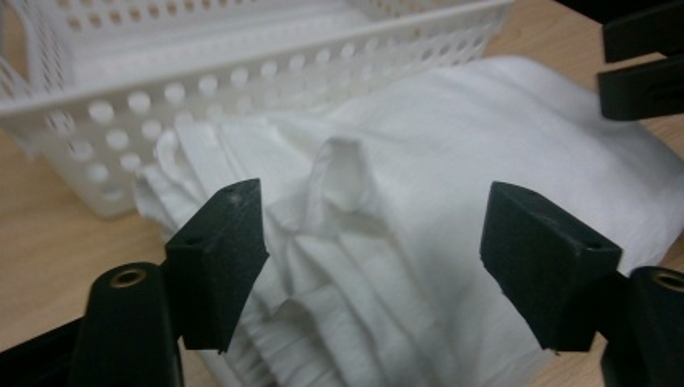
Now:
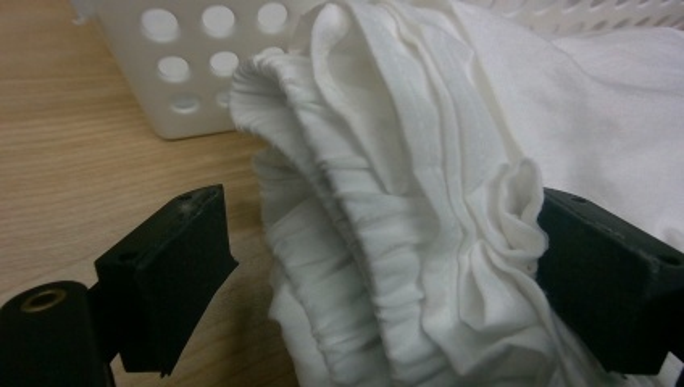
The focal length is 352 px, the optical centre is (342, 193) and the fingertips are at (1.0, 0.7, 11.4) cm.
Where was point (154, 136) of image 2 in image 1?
[93, 217]
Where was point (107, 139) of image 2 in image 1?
[62, 226]
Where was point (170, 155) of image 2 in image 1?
[108, 229]
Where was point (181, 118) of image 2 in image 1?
[112, 203]
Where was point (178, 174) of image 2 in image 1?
[113, 240]
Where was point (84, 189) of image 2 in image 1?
[46, 258]
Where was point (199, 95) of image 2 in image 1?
[119, 186]
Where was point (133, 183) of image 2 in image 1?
[81, 249]
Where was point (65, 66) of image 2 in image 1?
[25, 185]
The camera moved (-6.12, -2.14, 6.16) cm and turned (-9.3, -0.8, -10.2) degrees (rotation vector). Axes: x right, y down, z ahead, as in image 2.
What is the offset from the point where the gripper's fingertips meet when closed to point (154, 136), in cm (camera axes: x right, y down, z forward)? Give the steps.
In image 1: (93, 217)
Lens distortion: small
Corrected for the turn = (93, 217) rotated by (9.3, 0.8, 10.2) degrees = (102, 116)
Disparity in x = 102 - 154 = -52 px
Pixels from centre = 102 - 342 = -240 px
Depth = (focal length * move right - pixels from centre * move ahead) / disparity = (352 * (-6.12) - (-240) * 6.16) / (-52) = (-2154.24 - (-1478.4)) / (-52) = -675.84 / (-52) = 13.0 cm
Right of the camera = (x - centre x) * depth / focal length = (154 - 342) * 13.0 / 352 = -6.9 cm
Down from the camera = (y - centre y) * depth / focal length = (136 - 193) * 13.0 / 352 = -2.1 cm
Offset = (right, down, depth) - fingertips = (-6.9, -2.1, 13.0) - (1.0, 0.7, 11.4) = (-7.9, -2.8, 1.6) cm
Would the fingertips close on that exact spot? no
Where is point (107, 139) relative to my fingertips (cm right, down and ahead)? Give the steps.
In image 1: (62, 226)
Lens distortion: small
Corrected for the turn = (62, 226) rotated by (9.3, 0.8, 10.2) degrees = (71, 119)
Disparity in x = 71 - 107 = -36 px
Pixels from centre = 71 - 342 = -271 px
Depth = (focal length * move right - pixels from centre * move ahead) / disparity = (352 * (-6.12) - (-271) * 6.16) / (-36) = (-2154.24 - (-1669.36)) / (-36) = -484.88 / (-36) = 13.5 cm
Right of the camera = (x - centre x) * depth / focal length = (107 - 342) * 13.5 / 352 = -9.0 cm
Down from the camera = (y - centre y) * depth / focal length = (139 - 193) * 13.5 / 352 = -2.1 cm
Offset = (right, down, depth) - fingertips = (-9.0, -2.1, 13.5) - (1.0, 0.7, 11.4) = (-10.0, -2.8, 2.1) cm
Would the fingertips close on that exact spot? no
